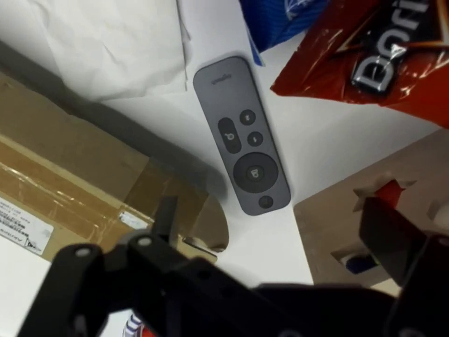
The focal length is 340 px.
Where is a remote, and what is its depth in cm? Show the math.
Location: (242, 135)
Opposite edges: (216, 61), (269, 211)
Apparent size = sqrt((269 - 216)^2 + (211 - 61)^2) = 159 px
Real size ≈ 13.9 cm
Distance = focal length * real size / apparent size = 340 * 13.9 / 159 = 29.7 cm
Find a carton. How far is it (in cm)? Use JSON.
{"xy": [56, 144], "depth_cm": 23.6}
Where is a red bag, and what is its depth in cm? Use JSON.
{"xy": [393, 70], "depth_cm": 19.4}
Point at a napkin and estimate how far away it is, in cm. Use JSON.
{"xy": [122, 46], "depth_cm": 26.7}
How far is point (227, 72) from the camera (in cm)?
26.8
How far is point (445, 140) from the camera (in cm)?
26.2
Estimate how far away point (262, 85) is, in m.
0.275
